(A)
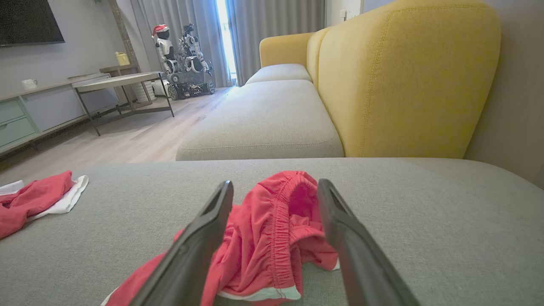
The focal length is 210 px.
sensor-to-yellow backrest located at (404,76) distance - 18.4 inches
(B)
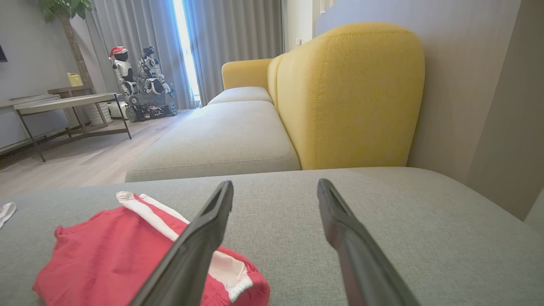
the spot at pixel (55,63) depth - 95.3 inches
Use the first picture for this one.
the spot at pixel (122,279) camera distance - 9.6 inches
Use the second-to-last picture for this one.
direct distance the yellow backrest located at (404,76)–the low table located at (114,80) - 91.3 inches
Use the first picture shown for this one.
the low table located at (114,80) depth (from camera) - 73.7 inches
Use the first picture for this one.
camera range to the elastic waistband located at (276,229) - 7.7 inches
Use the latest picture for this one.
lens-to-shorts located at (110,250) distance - 9.5 inches
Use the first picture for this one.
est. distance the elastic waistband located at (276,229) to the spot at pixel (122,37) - 154.9 inches
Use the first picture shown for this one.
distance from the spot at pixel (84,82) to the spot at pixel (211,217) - 111.6 inches
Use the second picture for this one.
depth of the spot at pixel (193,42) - 129.0 inches
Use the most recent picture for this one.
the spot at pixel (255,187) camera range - 15.8 inches
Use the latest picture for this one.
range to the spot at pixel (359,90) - 20.2 inches
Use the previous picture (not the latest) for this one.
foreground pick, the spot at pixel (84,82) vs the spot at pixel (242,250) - The spot at pixel (242,250)
